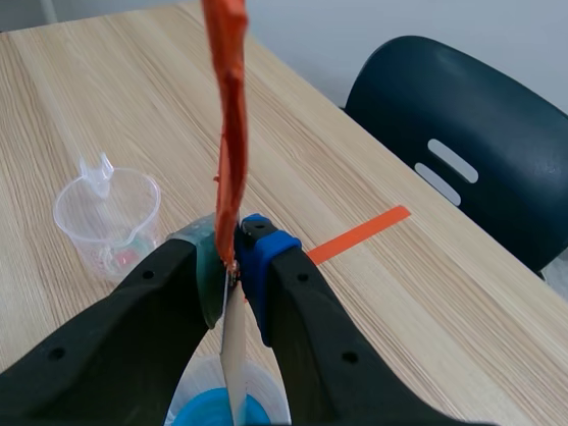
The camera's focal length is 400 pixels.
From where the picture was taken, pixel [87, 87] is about 60.6 centimeters away.
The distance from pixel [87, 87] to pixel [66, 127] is 9.9 centimeters.
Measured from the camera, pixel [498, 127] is 60.1 centimeters away.
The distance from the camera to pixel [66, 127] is 54.3 centimeters.
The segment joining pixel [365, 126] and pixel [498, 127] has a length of 23.3 centimeters.
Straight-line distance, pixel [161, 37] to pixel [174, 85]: 15.7 centimeters.
